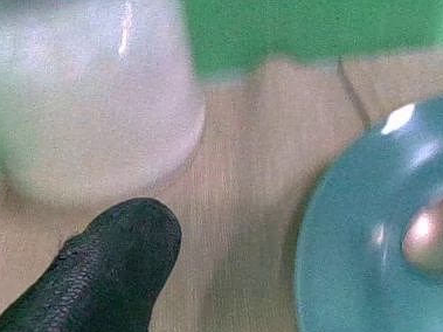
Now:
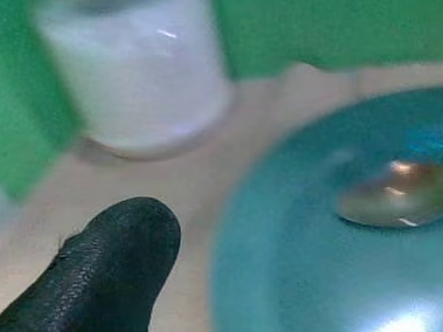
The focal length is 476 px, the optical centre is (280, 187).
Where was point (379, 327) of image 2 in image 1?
out of view
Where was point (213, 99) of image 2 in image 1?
[189, 120]
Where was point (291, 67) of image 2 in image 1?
[263, 63]
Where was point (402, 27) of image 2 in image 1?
[391, 10]
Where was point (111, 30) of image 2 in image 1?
[55, 40]
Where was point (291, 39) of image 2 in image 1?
[262, 28]
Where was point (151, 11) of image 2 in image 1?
[112, 6]
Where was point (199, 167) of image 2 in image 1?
[188, 215]
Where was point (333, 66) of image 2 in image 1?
[310, 58]
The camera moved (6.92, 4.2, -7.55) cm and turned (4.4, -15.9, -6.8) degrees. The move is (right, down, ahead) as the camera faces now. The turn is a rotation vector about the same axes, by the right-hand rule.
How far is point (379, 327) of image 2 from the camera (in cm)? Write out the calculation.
Same point in image 1: out of view, so can't triangulate
Depth ≈ 19.3 cm
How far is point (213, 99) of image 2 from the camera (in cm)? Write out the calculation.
Same point in image 1: (189, 120)
Lens distortion: small
Without the rotation = (189, 120) rotated by (-4.4, 15.9, 6.8) degrees = (328, 155)
Parallax in x = 328 − 213 = 115 px
Pixels from centre = 328 − 280 = 48 px
Depth = (focal length × move right − pixels from centre × move ahead) / parallax = (476 × 6.92 − 48 × (-7.55)) / 115 = (3293.92 − (-362.4)) / 115 = 3656.32 / 115 = 31.8 cm
